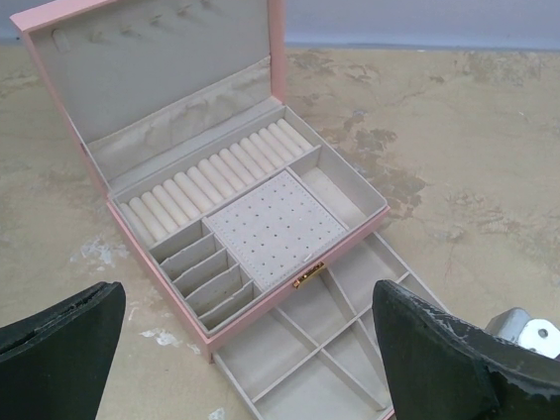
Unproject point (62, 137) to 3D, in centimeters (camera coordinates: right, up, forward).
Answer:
(-27.6, 9.2, 53.3)

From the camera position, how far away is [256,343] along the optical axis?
420 millimetres

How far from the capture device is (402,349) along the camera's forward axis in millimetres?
116

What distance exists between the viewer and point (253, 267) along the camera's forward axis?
0.390 m

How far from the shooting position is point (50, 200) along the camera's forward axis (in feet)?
1.590

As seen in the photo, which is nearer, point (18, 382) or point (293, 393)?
point (18, 382)

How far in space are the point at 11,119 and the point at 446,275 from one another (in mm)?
574

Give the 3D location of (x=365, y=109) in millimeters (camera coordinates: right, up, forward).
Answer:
(123, 145, 622)

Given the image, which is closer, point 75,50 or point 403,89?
point 75,50

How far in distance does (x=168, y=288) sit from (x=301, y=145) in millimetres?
220

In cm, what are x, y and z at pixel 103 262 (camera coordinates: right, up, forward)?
(-19.1, -5.7, 45.3)

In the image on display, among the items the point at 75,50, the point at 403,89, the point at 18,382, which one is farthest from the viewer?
the point at 403,89

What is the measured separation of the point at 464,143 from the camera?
0.610m

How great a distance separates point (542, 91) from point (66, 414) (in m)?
0.792

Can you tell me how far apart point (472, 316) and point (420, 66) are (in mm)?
408

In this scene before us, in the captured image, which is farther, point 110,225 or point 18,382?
point 110,225

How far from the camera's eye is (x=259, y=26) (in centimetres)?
42.6

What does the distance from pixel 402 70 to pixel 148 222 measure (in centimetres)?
47.7

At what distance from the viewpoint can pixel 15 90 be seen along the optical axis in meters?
0.565

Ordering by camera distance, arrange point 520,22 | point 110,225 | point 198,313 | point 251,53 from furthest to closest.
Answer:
point 520,22
point 110,225
point 251,53
point 198,313

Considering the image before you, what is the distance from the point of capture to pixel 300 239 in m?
0.411

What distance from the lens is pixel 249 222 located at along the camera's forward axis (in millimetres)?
415

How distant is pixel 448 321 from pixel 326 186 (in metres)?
0.370
